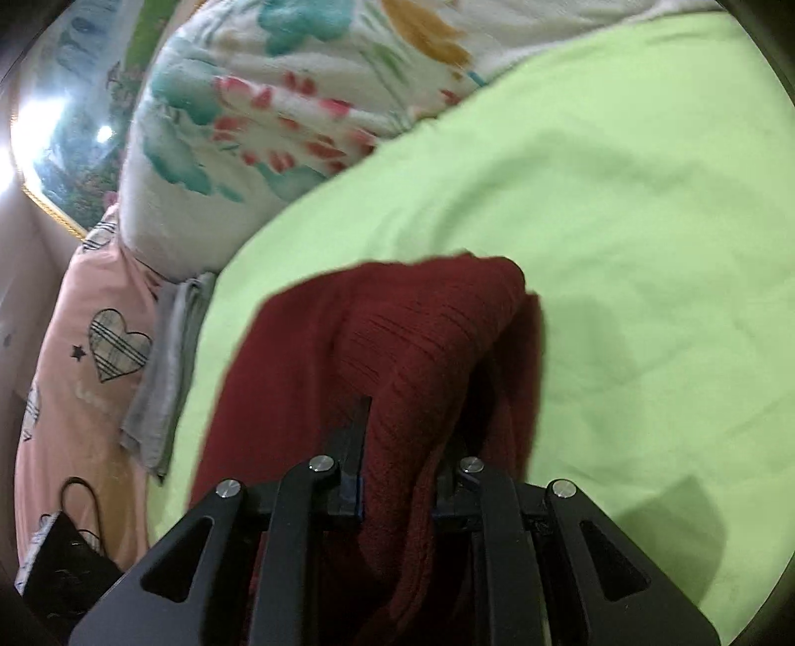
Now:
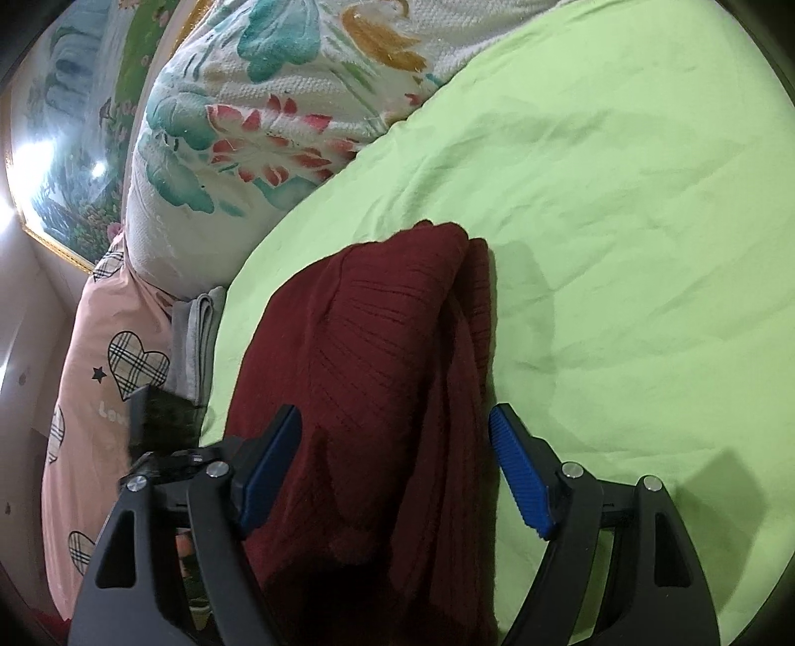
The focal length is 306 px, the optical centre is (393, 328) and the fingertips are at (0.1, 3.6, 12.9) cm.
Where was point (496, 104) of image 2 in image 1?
[559, 122]
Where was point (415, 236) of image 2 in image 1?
[454, 269]
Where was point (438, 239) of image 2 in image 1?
[485, 278]
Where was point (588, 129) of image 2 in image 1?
[674, 179]
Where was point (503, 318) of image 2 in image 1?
[552, 403]
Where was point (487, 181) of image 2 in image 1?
[544, 216]
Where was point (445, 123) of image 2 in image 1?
[490, 133]
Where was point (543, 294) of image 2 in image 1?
[607, 385]
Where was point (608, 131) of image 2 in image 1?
[697, 188]
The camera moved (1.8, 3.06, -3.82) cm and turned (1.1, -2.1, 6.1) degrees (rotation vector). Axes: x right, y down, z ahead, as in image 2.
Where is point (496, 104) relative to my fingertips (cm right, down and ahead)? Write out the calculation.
In image 1: (559, 122)
Lens distortion: too large to triangulate
Depth ≈ 18.2 cm
Right of the camera ≈ 8.1 cm
Down from the camera ≈ -17.6 cm
Offset = (right, down, depth) - fingertips = (8.1, -17.6, 18.2) - (0.1, 3.6, 12.9) = (8.0, -21.2, 5.3) cm
Between the fingers? no
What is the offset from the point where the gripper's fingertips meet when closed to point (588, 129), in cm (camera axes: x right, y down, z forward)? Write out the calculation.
In image 1: (674, 179)
Lens distortion: too large to triangulate
Depth ≈ 12.3 cm
Right of the camera ≈ 11.4 cm
Down from the camera ≈ -11.7 cm
Offset = (right, down, depth) - fingertips = (11.4, -11.7, 12.3) - (0.1, 3.6, 12.9) = (11.3, -15.3, -0.6) cm
Between the fingers? no
